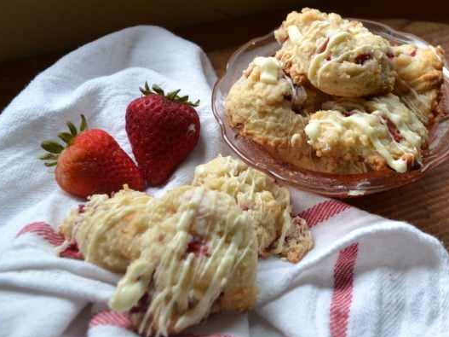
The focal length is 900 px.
- the fresh strawberry near (90, 162) longest dimension: 5.2 cm
- width across the fresh strawberry near (90, 162): 3.3 cm
- the fresh strawberry near (90, 162) distance to camera: 41.7 cm
